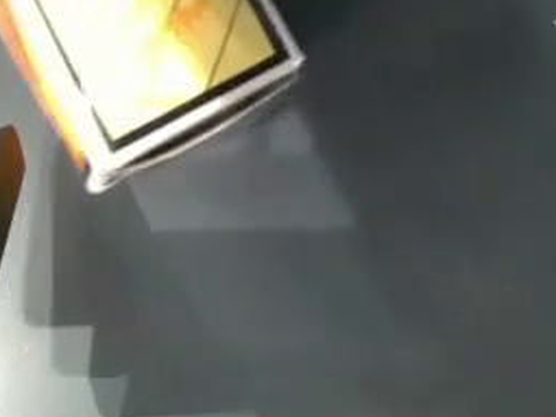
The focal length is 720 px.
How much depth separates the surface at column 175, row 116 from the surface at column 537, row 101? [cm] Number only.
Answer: 7.7
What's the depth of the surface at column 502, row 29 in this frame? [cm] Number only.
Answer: 18.8
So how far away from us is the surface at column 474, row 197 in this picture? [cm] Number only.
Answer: 18.8
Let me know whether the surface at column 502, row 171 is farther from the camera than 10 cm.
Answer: Yes
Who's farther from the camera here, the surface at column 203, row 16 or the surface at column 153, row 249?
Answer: surface at column 153, row 249
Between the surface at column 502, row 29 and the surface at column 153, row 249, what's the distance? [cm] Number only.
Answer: 10.7
